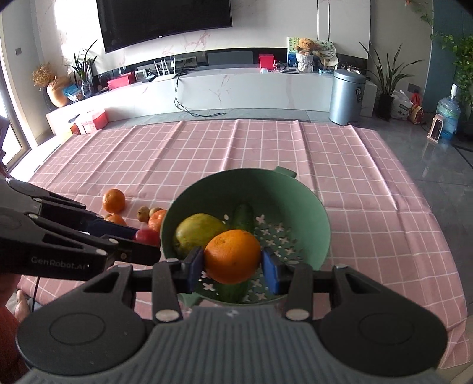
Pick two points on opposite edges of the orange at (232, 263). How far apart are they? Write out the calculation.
True size ~ 3.6 cm
Edge pixels: (232, 229), (232, 284)
Apparent size = 284 - 229 = 55 px
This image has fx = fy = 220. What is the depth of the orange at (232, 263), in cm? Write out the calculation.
Depth = focal length * true size / apparent size = 220 * 3.6 / 55 = 14.4 cm
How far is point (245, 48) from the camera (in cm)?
156.0
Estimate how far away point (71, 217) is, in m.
0.148
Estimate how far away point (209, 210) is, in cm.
31.9
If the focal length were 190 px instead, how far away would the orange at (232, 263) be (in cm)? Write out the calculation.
Depth = focal length * true size / apparent size = 190 * 3.6 / 55 = 12.4 cm
